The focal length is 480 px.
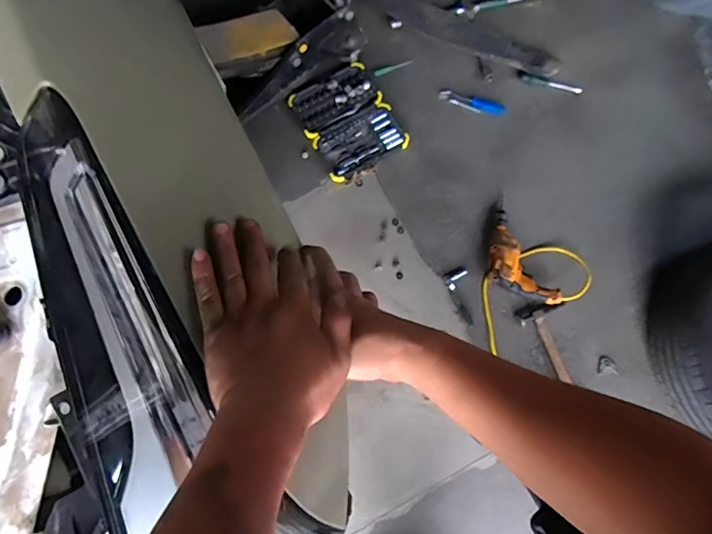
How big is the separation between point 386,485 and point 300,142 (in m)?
0.996

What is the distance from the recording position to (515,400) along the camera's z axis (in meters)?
0.344

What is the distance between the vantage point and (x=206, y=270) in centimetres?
38.4

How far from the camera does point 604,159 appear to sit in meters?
1.443

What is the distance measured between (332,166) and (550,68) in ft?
2.378

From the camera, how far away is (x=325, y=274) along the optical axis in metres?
0.473

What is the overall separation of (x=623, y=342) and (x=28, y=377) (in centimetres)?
132.3

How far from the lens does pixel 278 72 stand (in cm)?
142.4

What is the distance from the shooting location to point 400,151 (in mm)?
1398

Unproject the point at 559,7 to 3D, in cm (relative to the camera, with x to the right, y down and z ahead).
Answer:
(65.2, -83.2, 152.5)

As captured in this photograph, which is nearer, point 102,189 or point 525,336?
point 102,189

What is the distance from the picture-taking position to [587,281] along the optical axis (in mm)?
1292

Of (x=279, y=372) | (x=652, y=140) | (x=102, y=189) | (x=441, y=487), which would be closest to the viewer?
(x=279, y=372)

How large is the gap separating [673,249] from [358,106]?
1.037 meters

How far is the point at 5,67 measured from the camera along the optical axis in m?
0.382

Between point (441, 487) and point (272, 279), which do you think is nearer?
point (272, 279)

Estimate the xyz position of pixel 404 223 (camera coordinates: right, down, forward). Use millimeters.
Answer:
(140, -126, 1365)

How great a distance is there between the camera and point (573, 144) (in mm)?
1460

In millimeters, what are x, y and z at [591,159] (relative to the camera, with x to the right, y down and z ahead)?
(717, -326, 1448)

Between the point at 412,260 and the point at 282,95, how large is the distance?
65.5cm

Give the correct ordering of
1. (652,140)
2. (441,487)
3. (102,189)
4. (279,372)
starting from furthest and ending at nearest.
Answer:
(652,140), (441,487), (102,189), (279,372)

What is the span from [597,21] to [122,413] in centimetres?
173.0

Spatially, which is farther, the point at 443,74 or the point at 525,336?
the point at 443,74
